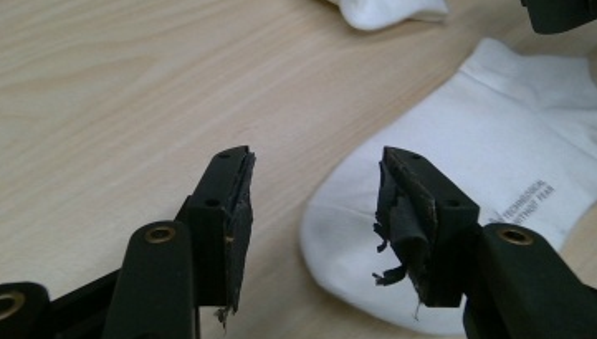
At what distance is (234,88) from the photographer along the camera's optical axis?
0.540ft

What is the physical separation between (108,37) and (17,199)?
3.46 inches

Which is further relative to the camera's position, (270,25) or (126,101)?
(270,25)

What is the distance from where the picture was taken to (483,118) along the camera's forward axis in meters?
0.174

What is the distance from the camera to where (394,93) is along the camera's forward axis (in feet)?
0.579

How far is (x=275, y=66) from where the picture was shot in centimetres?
17.5

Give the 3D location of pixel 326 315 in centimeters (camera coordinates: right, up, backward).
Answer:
(0.9, -4.9, -12.2)

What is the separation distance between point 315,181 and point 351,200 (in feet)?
0.054

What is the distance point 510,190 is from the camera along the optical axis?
157mm

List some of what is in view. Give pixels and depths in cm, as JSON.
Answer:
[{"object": "pale wooden desk", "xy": [85, 66], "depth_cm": 15.9}, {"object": "flat white sock", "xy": [472, 151], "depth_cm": 16.5}]

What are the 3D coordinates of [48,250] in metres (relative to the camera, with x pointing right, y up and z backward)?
(-0.085, -0.028, -0.120)

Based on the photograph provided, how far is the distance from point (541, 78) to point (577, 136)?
0.037 metres

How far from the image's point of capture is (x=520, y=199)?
0.510 feet

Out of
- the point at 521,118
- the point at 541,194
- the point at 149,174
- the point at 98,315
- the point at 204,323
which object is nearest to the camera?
the point at 98,315

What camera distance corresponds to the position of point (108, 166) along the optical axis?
13.7 centimetres

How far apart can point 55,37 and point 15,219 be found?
9.3 centimetres

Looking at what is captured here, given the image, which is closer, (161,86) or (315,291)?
(315,291)

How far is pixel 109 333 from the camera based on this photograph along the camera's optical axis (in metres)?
0.048
